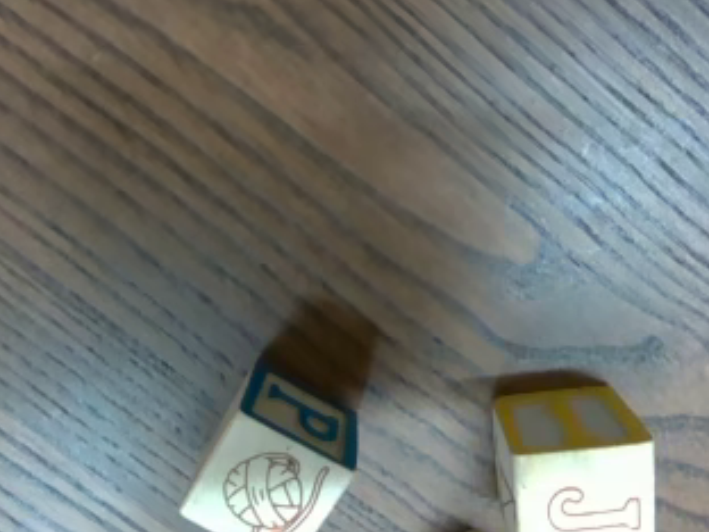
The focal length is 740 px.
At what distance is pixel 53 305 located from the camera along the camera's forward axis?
0.183m

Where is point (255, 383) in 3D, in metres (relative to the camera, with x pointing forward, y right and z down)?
(0.171, -0.023, 0.028)

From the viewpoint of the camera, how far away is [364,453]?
191 mm

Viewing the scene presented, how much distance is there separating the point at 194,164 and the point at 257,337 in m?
0.045

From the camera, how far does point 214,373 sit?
0.186 meters

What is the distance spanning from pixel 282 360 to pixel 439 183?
0.058 m

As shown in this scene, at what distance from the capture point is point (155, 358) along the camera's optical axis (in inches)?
7.30

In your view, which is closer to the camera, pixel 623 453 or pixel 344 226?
pixel 623 453

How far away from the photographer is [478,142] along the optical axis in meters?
0.171

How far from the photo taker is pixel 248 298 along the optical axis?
0.181 m

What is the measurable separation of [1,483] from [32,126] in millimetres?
98

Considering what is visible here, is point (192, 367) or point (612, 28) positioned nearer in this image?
point (612, 28)

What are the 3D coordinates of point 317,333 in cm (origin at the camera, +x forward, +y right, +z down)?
(18.3, -1.0, 1.7)

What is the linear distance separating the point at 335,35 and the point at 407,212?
43 millimetres

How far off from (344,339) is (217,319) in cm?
3.2

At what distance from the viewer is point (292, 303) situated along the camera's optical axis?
0.181 metres

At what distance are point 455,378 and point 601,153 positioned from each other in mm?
63

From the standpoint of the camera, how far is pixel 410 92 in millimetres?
169

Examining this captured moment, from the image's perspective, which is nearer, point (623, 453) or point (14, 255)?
point (623, 453)

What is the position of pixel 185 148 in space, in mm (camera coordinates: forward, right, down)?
(173, -40, -27)

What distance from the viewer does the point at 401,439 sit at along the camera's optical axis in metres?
0.190
